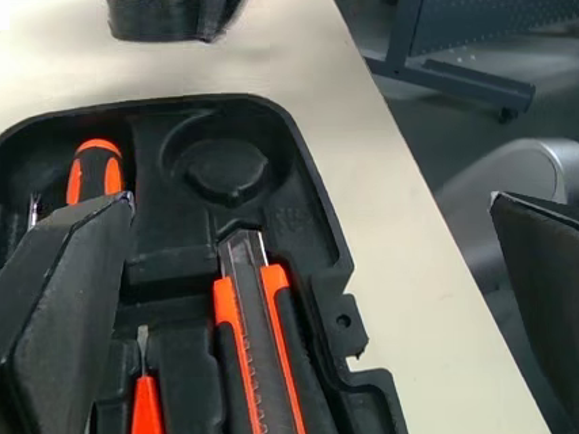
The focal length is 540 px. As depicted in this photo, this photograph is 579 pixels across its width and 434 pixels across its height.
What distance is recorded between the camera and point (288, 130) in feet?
0.77

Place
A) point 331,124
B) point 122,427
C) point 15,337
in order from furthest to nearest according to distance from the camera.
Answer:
point 331,124, point 122,427, point 15,337

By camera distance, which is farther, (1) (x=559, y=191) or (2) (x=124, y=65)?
(1) (x=559, y=191)

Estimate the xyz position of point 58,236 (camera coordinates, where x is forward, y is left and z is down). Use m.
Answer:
(0.075, 0.033, 0.003)

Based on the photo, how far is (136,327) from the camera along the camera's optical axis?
19.5 cm

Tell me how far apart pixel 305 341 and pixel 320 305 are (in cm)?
1.3

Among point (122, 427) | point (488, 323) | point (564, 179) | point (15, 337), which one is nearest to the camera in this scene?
point (15, 337)

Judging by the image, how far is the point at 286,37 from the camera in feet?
1.01

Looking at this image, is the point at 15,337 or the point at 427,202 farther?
the point at 427,202

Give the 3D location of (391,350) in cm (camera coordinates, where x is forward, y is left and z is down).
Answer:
(20.1, -3.7, 4.9)

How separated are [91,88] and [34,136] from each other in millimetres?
51

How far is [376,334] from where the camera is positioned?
20.5cm

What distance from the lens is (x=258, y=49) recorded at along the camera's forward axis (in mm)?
301

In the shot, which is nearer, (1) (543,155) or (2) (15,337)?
(2) (15,337)

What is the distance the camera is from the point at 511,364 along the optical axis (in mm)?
201

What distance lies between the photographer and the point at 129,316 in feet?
0.65

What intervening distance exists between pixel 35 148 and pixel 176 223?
3.10 inches

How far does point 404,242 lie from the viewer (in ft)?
0.76

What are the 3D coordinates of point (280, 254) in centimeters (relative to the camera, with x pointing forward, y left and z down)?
(20.7, 0.4, 1.4)

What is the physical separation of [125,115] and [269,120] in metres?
0.07

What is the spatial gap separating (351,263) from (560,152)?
287mm

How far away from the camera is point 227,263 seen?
0.20 metres

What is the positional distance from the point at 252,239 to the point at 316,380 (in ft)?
0.20
